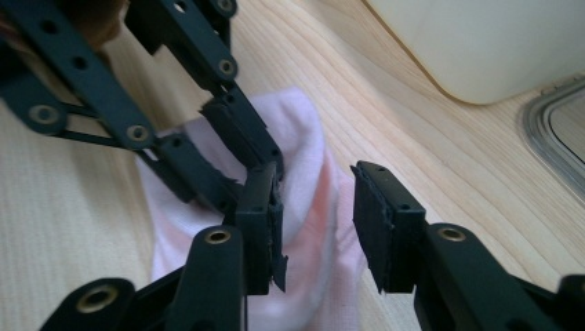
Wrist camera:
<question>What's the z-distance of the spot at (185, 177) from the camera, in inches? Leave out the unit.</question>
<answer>4.0</answer>
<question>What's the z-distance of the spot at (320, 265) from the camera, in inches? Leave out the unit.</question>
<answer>4.4</answer>
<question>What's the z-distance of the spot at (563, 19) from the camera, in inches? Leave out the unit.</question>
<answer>4.9</answer>
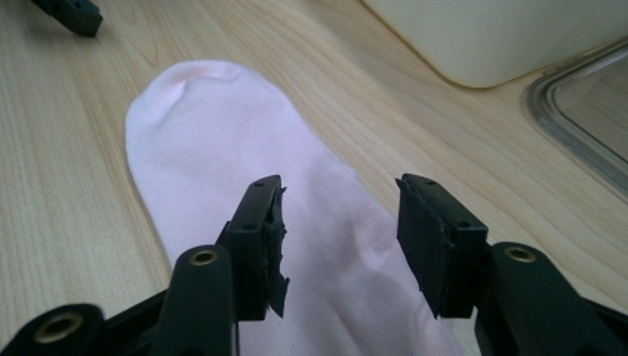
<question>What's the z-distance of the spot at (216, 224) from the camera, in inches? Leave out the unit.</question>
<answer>5.3</answer>
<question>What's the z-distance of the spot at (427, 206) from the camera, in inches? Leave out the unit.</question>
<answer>3.0</answer>
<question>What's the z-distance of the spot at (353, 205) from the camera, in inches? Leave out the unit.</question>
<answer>5.6</answer>
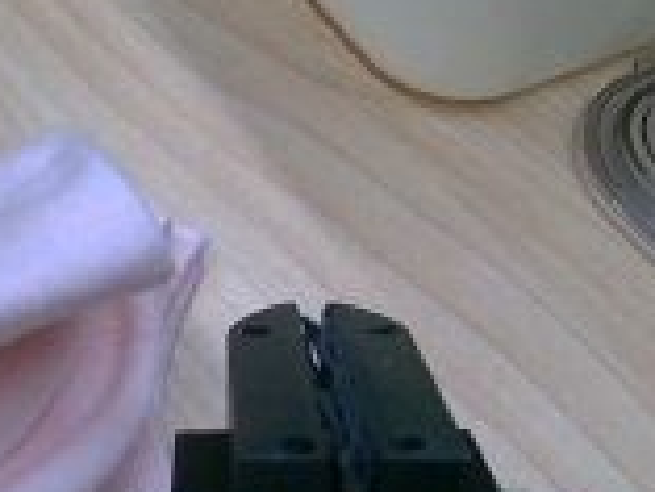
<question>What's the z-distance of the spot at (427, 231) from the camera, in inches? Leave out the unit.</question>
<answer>7.5</answer>
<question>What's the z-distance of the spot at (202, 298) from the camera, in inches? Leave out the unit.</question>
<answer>6.6</answer>
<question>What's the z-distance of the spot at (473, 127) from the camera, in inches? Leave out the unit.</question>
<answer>8.4</answer>
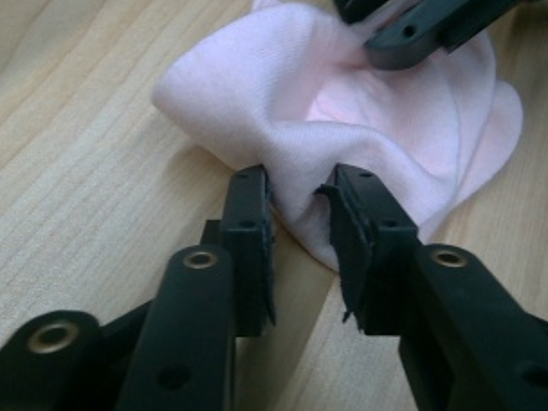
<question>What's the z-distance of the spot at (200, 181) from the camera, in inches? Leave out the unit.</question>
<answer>4.6</answer>
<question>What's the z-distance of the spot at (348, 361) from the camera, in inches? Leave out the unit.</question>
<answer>3.9</answer>
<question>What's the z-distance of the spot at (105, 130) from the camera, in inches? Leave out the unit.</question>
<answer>4.6</answer>
